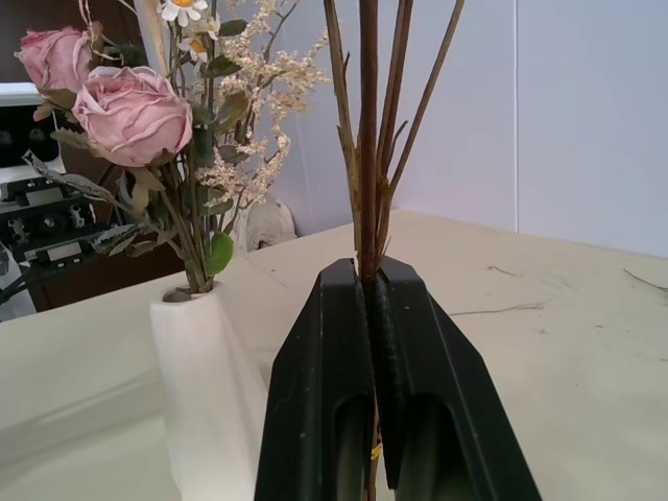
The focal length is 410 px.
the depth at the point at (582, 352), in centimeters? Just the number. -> 36.3
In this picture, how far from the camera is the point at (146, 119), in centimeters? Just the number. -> 17.0
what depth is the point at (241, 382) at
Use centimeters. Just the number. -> 23.8
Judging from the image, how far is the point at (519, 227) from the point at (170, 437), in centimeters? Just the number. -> 66.1
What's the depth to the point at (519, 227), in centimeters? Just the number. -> 71.5
